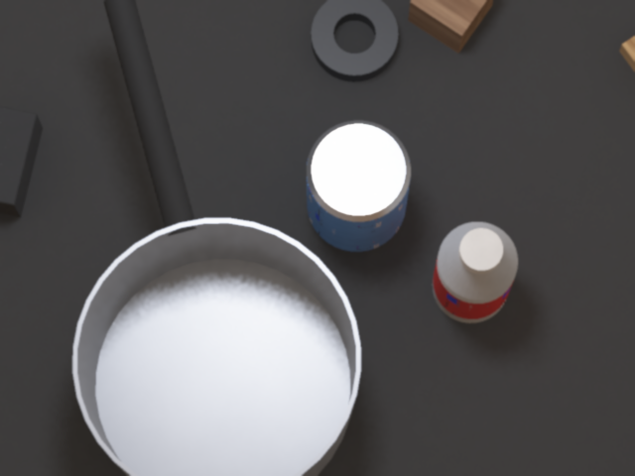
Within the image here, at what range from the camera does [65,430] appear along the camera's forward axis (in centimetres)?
181.3

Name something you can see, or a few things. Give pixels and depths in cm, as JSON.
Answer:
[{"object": "bottle", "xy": [474, 272], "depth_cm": 171.5}, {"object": "pot", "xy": [210, 329], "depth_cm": 182.5}]

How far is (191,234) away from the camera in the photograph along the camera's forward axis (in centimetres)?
175.3

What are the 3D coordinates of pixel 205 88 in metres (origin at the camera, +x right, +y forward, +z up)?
(-0.085, 1.868, 0.113)

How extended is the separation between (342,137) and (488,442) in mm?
255

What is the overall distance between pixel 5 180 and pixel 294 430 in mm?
280

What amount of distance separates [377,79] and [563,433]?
0.302m

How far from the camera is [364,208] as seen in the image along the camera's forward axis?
1735 millimetres

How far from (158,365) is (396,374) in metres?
0.176

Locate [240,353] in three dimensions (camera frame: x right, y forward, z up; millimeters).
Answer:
(-57, 1821, -85)

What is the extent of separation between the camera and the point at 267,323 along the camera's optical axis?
1.825m

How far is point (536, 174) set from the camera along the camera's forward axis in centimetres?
185.4

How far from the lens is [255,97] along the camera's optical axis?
1.867 metres

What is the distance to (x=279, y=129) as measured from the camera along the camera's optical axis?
6.107 ft

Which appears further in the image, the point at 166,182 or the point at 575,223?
the point at 575,223

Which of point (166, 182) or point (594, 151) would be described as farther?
point (594, 151)

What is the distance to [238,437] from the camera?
5.930 feet
